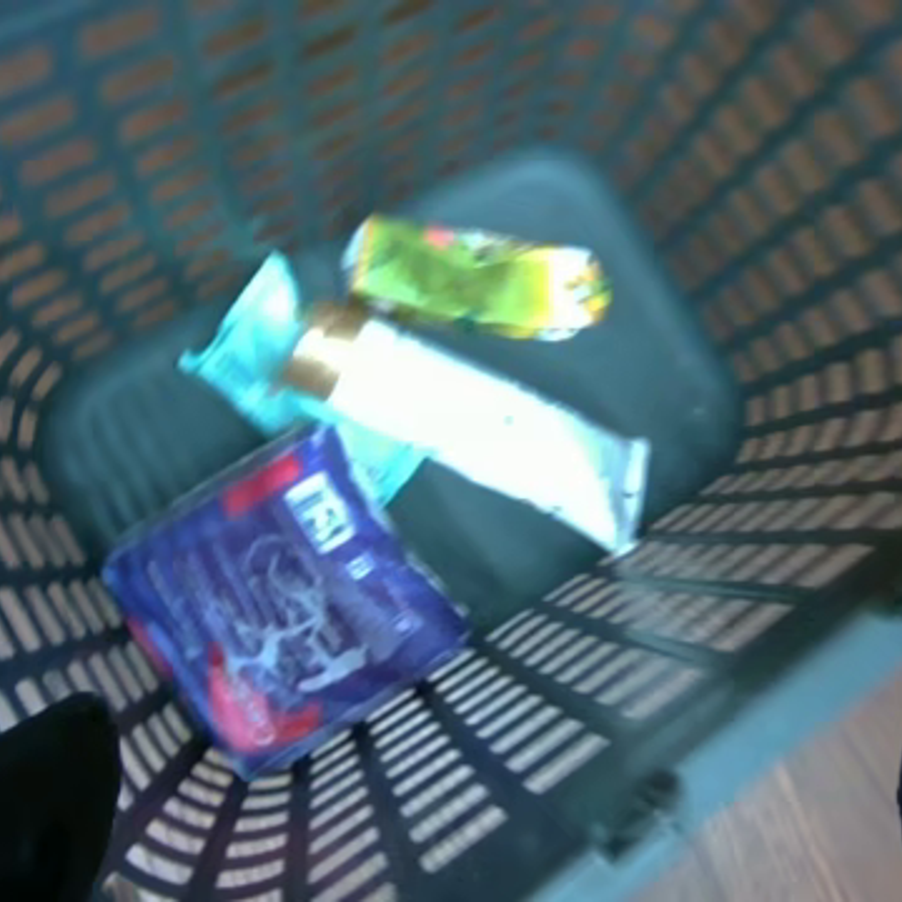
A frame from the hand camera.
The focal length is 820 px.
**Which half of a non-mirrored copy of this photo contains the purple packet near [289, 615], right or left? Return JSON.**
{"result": "left"}

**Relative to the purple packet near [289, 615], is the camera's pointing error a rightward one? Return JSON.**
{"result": "yes"}

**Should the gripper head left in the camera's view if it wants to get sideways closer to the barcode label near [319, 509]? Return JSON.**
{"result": "yes"}

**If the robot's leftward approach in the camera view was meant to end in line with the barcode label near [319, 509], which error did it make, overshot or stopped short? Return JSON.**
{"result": "stopped short"}

